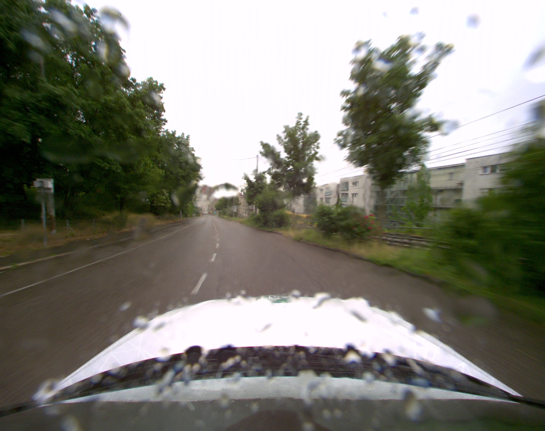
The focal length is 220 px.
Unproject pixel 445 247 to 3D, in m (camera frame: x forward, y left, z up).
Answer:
(5.30, -4.22, -0.77)

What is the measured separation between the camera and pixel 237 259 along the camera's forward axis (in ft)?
24.7

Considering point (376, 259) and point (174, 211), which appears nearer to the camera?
point (376, 259)

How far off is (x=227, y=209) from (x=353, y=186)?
40.6 meters

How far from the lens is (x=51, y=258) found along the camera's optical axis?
8.21 meters

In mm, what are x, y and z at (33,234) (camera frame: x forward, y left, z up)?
(10592, 11803, -906)

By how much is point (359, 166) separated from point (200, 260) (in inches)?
246

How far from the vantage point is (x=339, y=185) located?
56010 millimetres

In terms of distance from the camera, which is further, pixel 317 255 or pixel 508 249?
pixel 317 255

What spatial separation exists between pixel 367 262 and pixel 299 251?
2897 mm

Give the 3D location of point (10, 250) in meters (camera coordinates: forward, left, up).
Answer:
(8.55, 10.47, -1.37)

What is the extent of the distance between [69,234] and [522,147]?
17284 millimetres

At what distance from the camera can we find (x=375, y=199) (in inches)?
1721

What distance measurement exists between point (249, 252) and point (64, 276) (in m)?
5.65

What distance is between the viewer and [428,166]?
3089cm

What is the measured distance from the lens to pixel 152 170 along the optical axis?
1849 centimetres

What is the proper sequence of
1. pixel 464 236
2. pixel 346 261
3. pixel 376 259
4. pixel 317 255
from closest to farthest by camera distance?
pixel 464 236, pixel 376 259, pixel 346 261, pixel 317 255

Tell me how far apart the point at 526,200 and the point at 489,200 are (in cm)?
125

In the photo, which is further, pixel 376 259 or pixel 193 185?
pixel 193 185

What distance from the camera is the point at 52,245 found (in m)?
10.5

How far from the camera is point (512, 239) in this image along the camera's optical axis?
327cm

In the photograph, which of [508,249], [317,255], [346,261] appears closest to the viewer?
[508,249]

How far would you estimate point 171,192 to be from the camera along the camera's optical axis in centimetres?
3174
